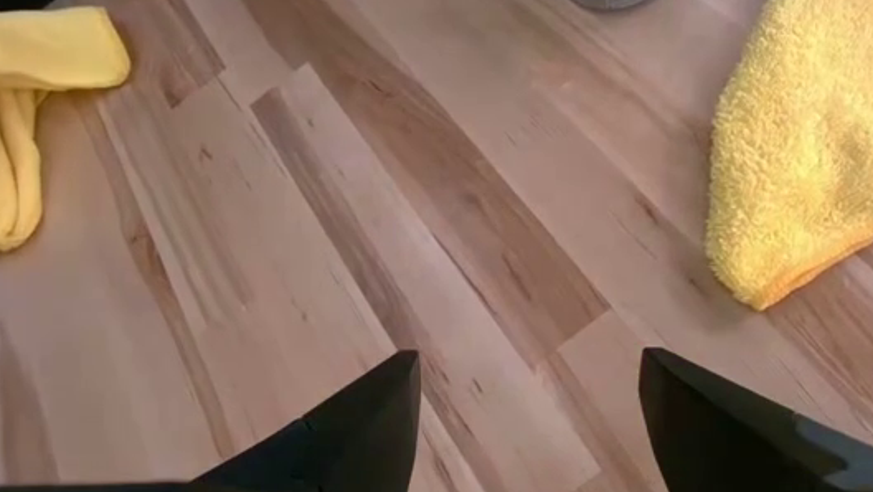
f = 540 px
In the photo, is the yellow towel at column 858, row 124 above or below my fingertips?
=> above
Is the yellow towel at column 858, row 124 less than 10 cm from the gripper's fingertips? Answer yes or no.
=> no
